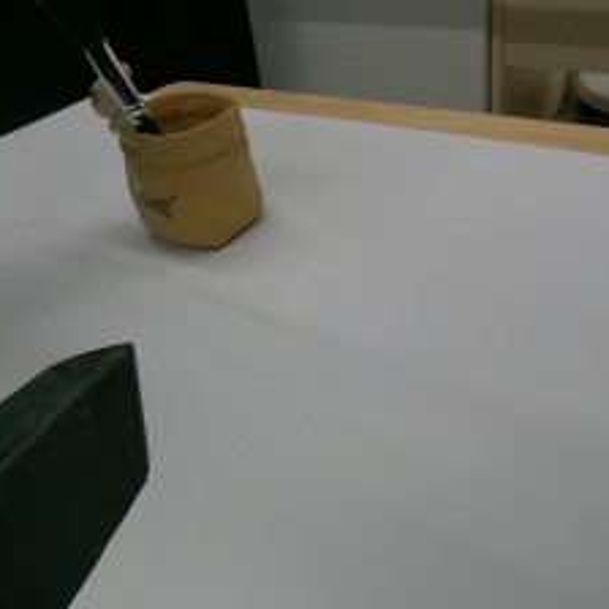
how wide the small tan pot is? 0.077 metres, roughly.
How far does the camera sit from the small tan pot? About 0.346 metres.
